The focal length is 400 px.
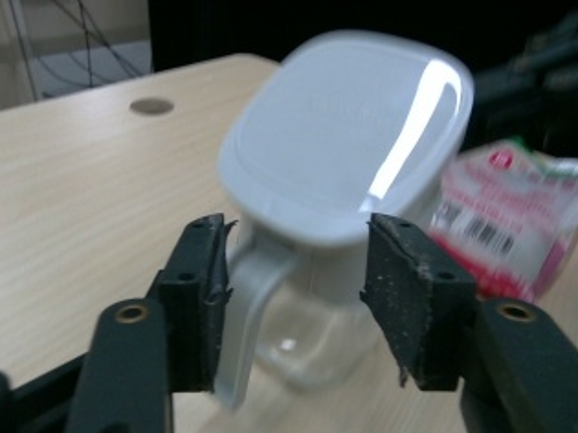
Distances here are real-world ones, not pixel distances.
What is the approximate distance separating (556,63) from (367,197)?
10.5cm

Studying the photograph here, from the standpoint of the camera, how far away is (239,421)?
0.18m

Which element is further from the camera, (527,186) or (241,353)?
(527,186)

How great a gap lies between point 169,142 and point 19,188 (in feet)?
0.45

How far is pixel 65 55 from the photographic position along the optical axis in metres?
1.53

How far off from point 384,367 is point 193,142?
0.899ft

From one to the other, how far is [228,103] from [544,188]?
33.7 centimetres

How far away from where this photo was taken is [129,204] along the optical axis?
29.6 centimetres

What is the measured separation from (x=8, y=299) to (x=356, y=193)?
20.5cm

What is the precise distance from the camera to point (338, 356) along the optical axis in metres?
0.22

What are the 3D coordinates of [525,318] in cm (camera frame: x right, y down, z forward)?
(3.9, 1.7, 6.7)

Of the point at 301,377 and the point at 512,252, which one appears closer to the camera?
the point at 301,377

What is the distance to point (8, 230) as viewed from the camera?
0.26 meters

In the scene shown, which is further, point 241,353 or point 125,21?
point 125,21

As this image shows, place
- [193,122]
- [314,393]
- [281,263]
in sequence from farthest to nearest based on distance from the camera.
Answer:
[193,122] > [314,393] > [281,263]

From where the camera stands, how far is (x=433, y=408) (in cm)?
20.4

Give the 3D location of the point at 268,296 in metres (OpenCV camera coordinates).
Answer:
(-0.007, 0.026, 0.132)

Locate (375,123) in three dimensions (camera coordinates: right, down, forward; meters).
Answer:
(0.031, -0.034, 0.148)

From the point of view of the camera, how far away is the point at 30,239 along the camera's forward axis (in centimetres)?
25.1

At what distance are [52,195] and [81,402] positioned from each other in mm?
290

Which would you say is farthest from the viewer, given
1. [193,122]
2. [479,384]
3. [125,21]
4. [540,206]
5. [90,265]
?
[125,21]

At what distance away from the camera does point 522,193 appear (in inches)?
12.60

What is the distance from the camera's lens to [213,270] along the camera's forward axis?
0.08 meters
